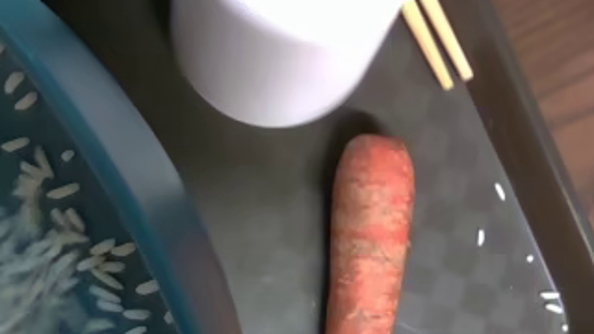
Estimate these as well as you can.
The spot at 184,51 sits 0.199 m from the camera.
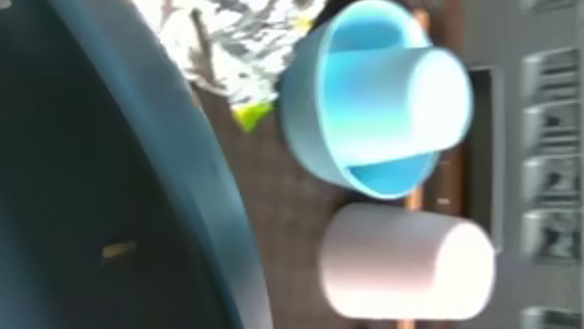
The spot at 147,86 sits 0.072 m from the camera.
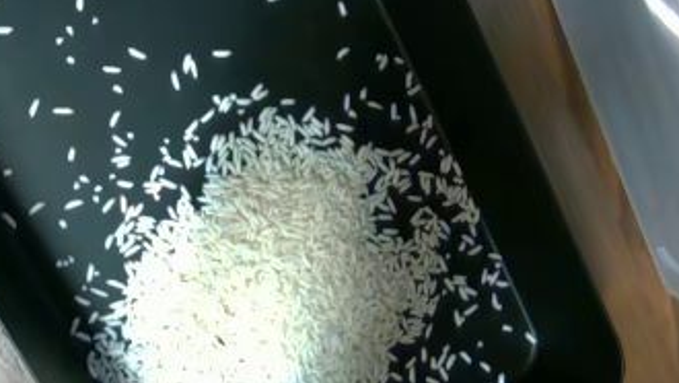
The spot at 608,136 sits 0.304 m from the camera.
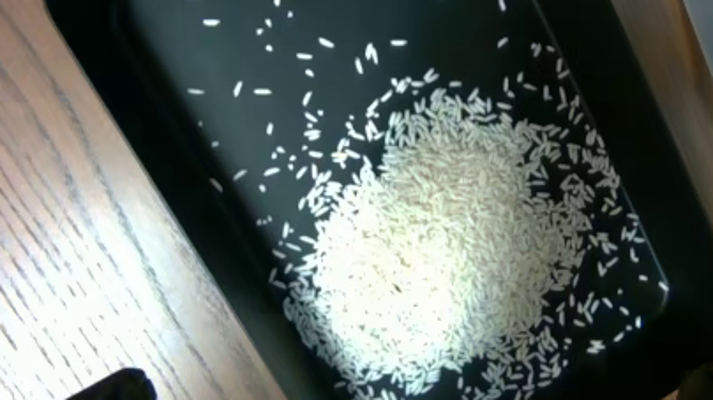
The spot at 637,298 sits 0.271 m from the camera.
